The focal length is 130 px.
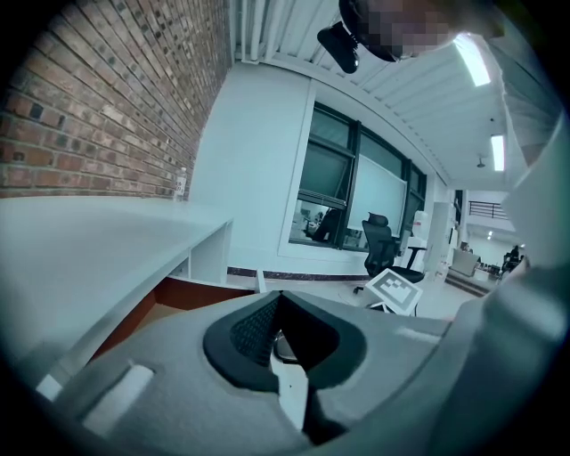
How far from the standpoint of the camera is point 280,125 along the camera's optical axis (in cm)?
132.0

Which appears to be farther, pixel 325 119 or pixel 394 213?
pixel 394 213

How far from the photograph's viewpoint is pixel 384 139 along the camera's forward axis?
1.957m

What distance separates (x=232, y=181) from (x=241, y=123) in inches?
26.25

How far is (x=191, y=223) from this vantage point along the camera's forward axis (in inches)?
10.55

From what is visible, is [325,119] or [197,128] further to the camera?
[325,119]

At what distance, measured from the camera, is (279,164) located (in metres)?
1.388

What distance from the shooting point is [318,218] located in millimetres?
1964

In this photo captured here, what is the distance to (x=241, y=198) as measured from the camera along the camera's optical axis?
1352 mm

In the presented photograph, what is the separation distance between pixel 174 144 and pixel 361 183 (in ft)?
8.071

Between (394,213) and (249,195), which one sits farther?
(394,213)

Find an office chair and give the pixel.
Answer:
[378, 245]

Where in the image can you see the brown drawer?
[168, 298]

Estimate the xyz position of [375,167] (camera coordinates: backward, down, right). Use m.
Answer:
(-2.022, -1.054, 1.714)

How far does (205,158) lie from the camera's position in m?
1.208

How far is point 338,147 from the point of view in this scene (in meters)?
1.749

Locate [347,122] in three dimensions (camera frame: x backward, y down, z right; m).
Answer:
(-1.822, -1.778, 1.153)

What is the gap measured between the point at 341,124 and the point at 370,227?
176.7 cm

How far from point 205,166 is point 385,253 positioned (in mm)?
2027
